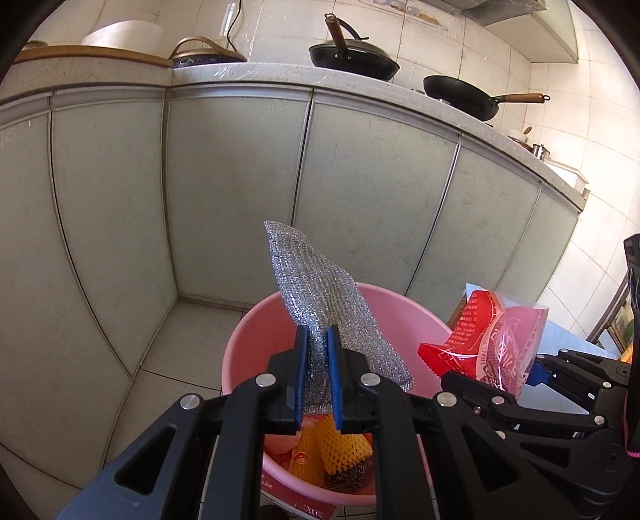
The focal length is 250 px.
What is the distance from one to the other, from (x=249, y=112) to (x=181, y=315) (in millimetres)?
672

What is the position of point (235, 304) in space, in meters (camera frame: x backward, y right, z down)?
(-0.801, -0.284, 0.111)

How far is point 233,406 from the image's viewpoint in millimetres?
64

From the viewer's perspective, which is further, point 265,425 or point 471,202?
point 471,202

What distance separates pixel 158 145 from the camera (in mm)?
474

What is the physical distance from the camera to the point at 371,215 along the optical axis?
0.63 meters

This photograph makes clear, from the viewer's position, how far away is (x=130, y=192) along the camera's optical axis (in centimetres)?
41.8

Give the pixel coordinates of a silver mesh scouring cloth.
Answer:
[321, 296]

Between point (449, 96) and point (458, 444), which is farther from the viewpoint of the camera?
point (449, 96)

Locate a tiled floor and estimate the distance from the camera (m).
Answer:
(188, 340), 0.683 m

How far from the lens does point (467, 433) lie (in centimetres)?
5.2

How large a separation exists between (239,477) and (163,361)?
2.446ft

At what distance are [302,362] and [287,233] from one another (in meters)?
0.10

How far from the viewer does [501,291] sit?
0.79 m

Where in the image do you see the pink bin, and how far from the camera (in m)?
(240, 344), 0.184 m

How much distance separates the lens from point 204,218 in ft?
2.05

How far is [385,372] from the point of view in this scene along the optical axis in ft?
0.47

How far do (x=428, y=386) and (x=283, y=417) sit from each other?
22.6 centimetres

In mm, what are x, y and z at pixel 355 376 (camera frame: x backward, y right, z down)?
(-84, 14, 38)

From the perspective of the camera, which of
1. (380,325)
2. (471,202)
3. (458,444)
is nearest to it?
(458,444)
